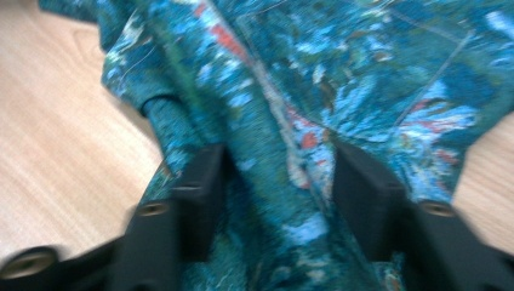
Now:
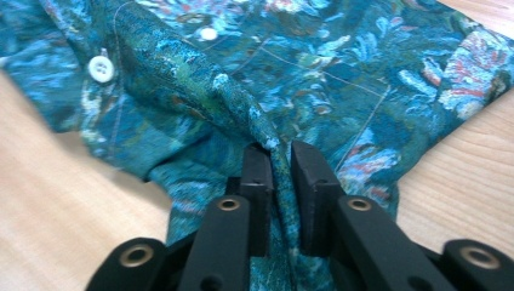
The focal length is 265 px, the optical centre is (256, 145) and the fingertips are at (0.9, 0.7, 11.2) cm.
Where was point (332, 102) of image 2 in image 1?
[395, 47]
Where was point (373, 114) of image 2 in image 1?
[448, 64]
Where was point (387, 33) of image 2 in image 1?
out of view
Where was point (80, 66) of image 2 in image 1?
out of view
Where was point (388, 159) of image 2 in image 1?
[463, 118]
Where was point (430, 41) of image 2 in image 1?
out of view
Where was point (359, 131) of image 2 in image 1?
[427, 83]
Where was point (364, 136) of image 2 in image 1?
[433, 89]
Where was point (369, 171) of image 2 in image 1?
[437, 130]
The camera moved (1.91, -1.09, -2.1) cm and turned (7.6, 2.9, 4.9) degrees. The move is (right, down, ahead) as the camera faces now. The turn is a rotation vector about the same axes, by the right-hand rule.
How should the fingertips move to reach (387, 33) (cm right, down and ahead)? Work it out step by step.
Same point in image 1: out of view, so can't triangulate
Depth ≈ 19.5 cm
Right of the camera = (x − centre x) × depth ÷ focal length = (387 − 256) × 19.5 ÷ 265 = 9.6 cm
Down from the camera = (y − centre y) × depth ÷ focal length = (33 − 145) × 19.5 ÷ 265 = -8.2 cm
From the fingertips = (right, down, depth) − fingertips = (9.6, -8.2, 19.5) − (0.9, 0.7, 11.2) = (8.7, -8.9, 8.3) cm
Would the fingertips close on that exact spot? no
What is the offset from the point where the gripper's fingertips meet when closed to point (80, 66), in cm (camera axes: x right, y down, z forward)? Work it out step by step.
Same point in image 1: out of view, so can't triangulate
Depth ≈ 18.7 cm
Right of the camera ≈ -12.6 cm
Down from the camera ≈ -5.7 cm
From the fingertips = (right, down, depth) − fingertips = (-12.6, -5.7, 18.7) − (0.9, 0.7, 11.2) = (-13.5, -6.4, 7.5) cm
Would the fingertips close on that exact spot? no
